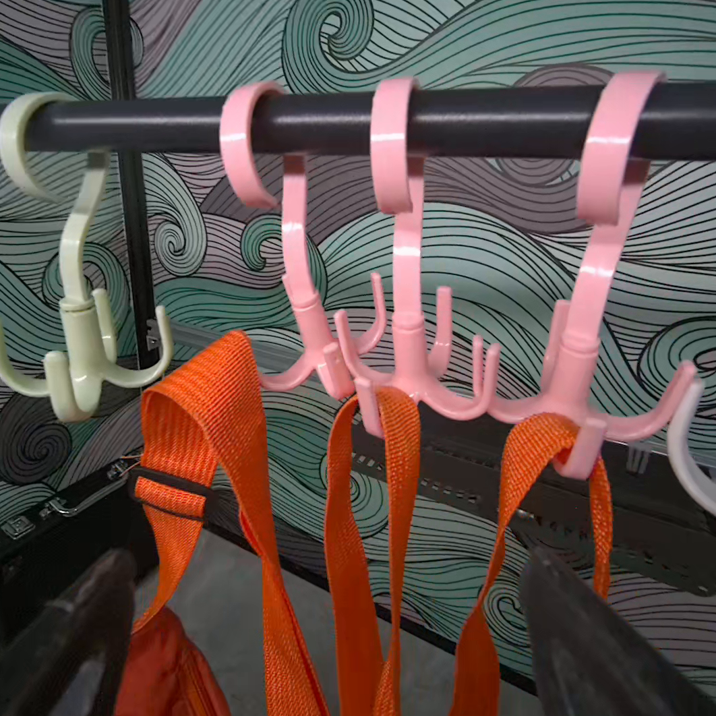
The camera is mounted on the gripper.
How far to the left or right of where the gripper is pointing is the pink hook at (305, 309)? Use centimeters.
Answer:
Left: 0.6cm
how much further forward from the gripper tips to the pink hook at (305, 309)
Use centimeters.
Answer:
10.3cm
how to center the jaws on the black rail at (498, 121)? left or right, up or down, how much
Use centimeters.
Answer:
Right: 5.0cm, up: 7.7cm
